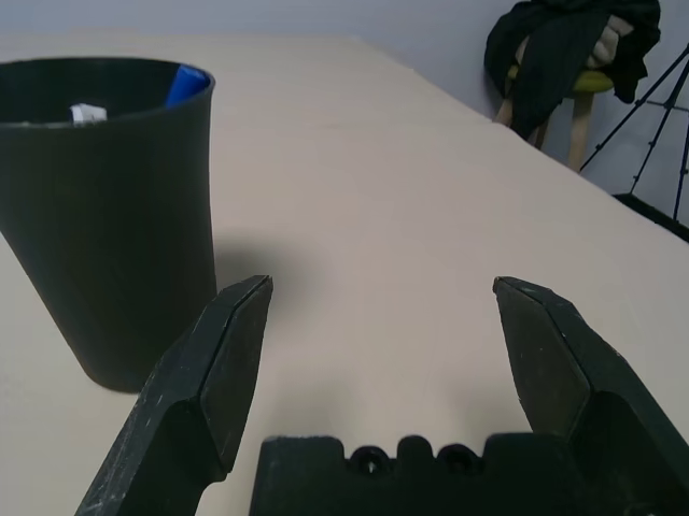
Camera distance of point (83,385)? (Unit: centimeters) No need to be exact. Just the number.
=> 17
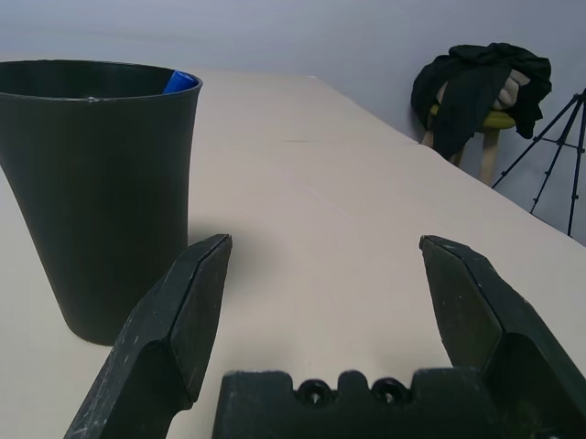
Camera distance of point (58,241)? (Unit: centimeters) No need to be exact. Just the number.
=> 14
